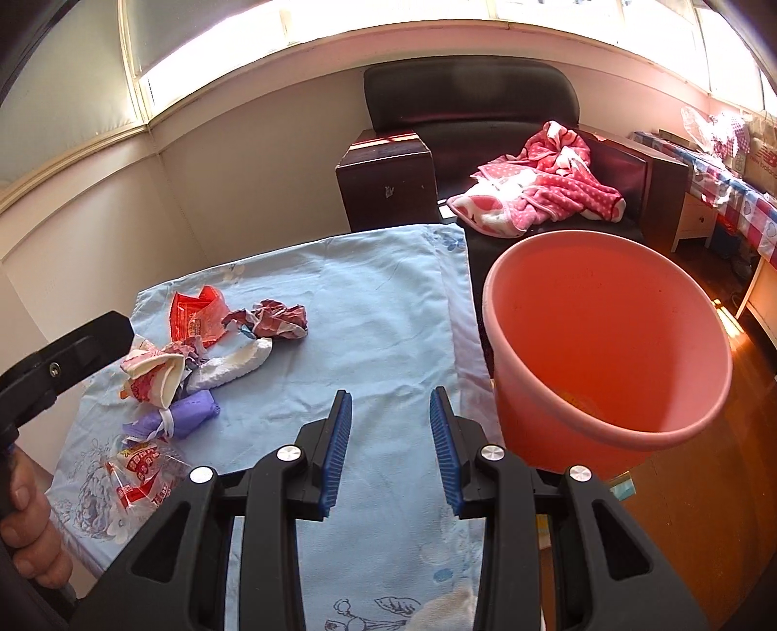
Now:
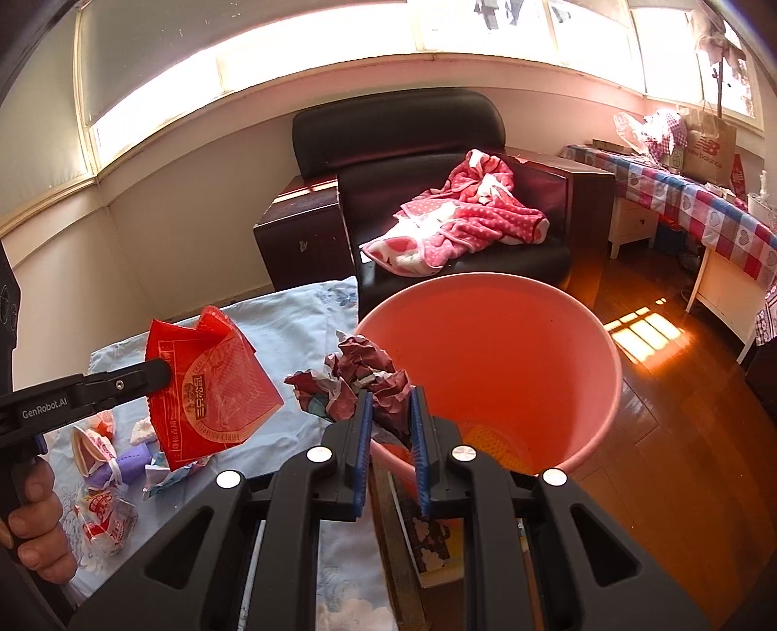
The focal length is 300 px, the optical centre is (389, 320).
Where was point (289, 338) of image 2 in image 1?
[394, 277]
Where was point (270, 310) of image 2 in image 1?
[367, 248]
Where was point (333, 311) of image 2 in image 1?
[441, 254]
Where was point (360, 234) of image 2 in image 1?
[439, 190]
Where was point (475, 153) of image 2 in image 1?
[553, 125]
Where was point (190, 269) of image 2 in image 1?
[245, 218]
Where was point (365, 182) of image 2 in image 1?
[439, 141]
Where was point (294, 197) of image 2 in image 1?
[372, 145]
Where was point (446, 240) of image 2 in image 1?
[528, 205]
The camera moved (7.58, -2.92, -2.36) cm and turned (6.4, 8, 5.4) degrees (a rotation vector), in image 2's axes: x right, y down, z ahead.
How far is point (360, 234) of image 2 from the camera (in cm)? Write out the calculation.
Match in image 1: (439, 190)
Lens distortion: too large to triangulate
Depth by eye ≈ 88.9 cm
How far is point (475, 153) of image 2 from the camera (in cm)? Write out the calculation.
Match in image 1: (553, 125)
Lens distortion: too large to triangulate
Depth by eye ≈ 83.5 cm
